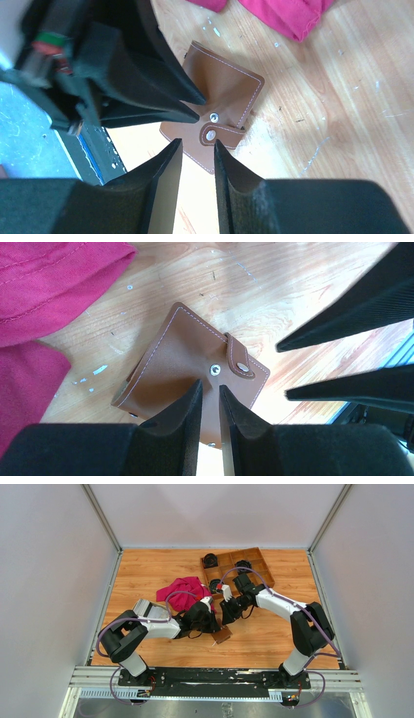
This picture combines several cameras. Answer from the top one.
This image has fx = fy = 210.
From the jaws, how far left or right is the wallet at (224, 83)? (Unit: inches) Positive means right.

+0.9

What's the forward offset of the wallet at (224, 83) from the fingertips along the tool axis? (Unit: inches)

2.2

